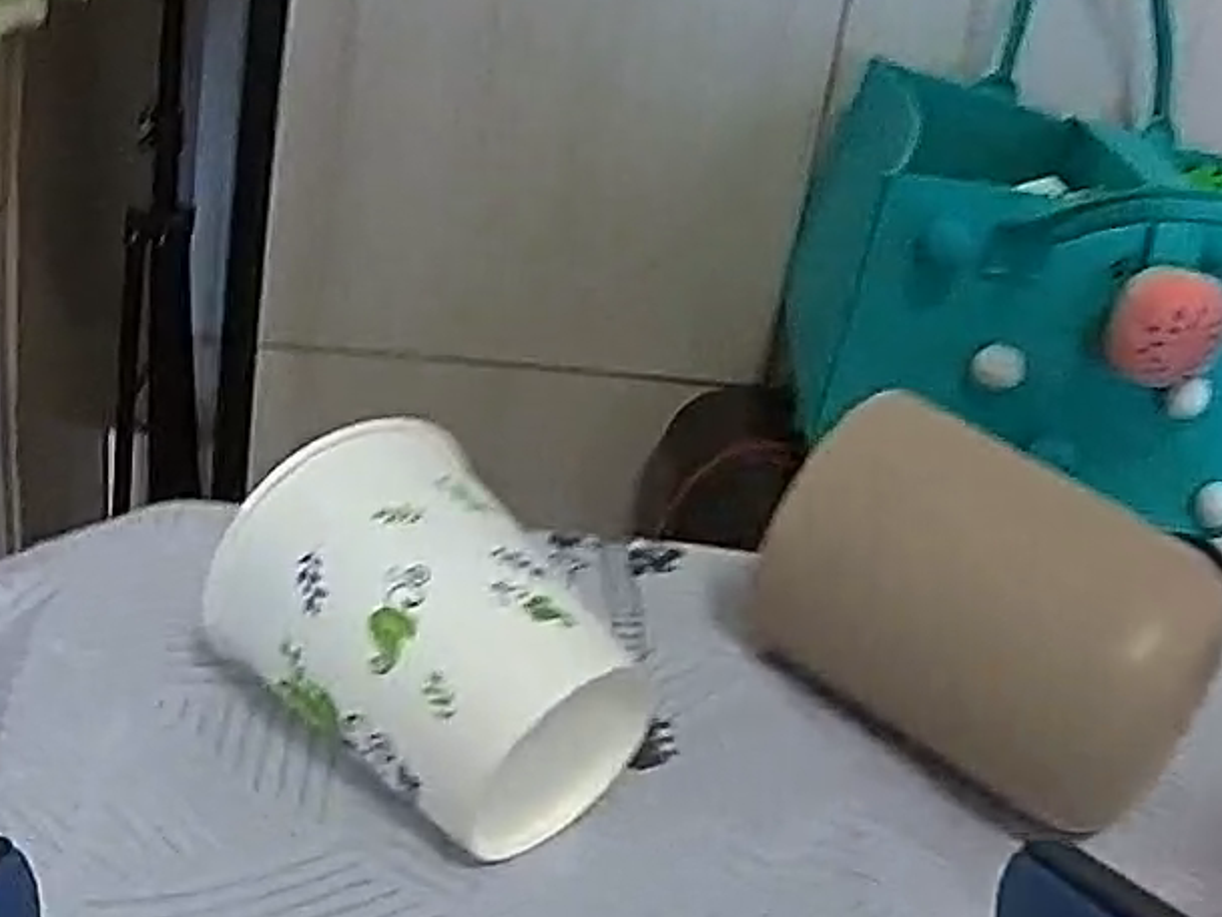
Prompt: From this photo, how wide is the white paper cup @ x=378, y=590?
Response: 58 mm

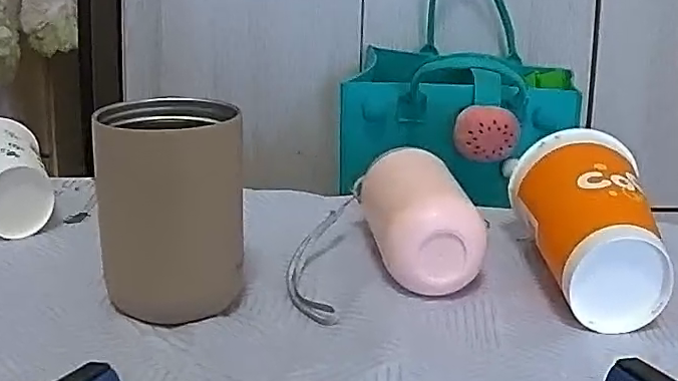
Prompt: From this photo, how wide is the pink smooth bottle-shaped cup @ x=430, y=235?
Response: 57 mm

